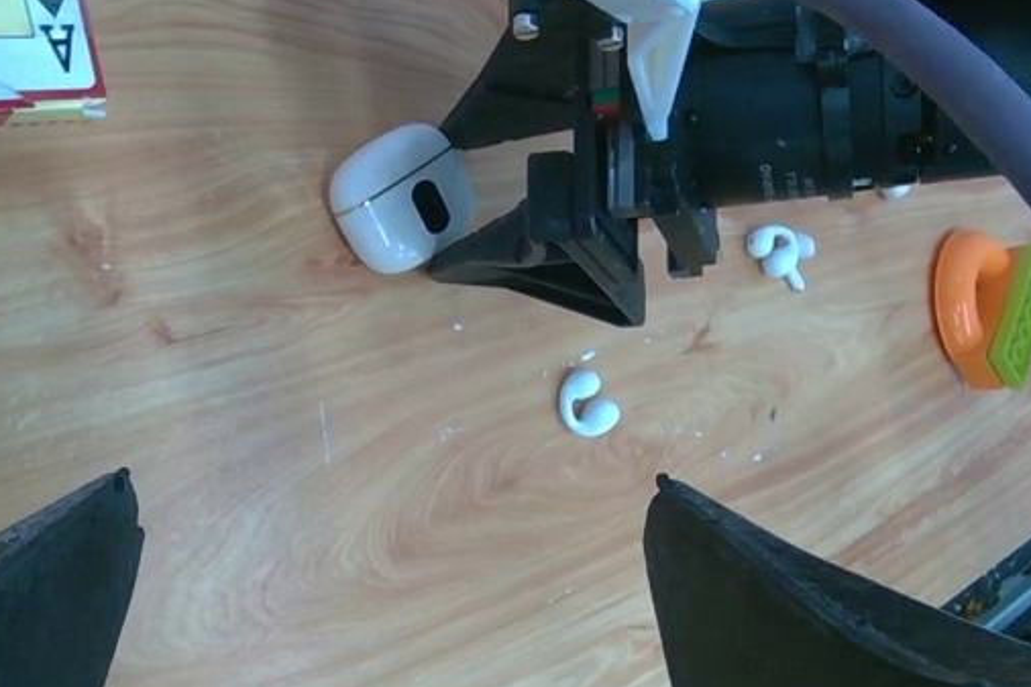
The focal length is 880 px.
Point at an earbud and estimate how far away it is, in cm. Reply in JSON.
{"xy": [602, 412], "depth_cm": 36.8}
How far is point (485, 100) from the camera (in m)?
0.297
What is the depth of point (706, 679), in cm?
11.8
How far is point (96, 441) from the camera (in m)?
0.267
